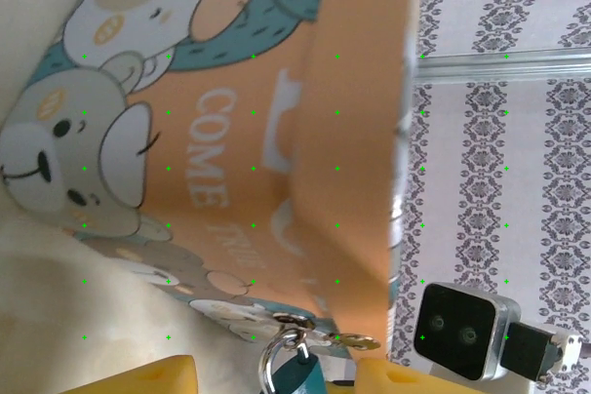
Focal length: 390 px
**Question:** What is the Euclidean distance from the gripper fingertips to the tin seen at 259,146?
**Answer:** roughly 6.0 centimetres

